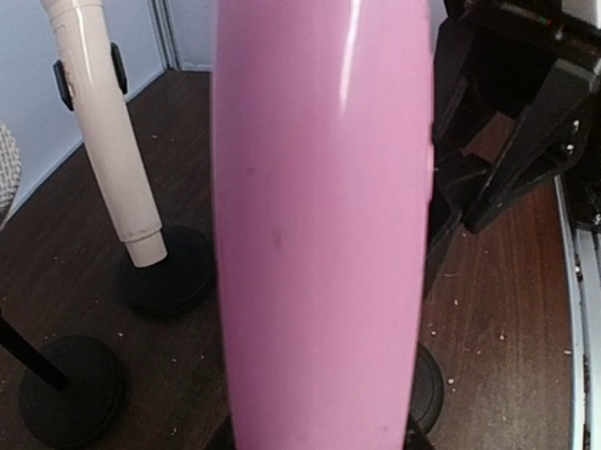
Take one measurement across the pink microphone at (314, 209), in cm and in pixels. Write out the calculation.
True span ≈ 3.0 cm
Opposite edges: (215, 209), (426, 209)
Span in pixels = 426 − 215 = 211 px
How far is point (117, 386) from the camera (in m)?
0.304
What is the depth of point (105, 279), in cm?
39.9
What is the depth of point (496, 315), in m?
0.351
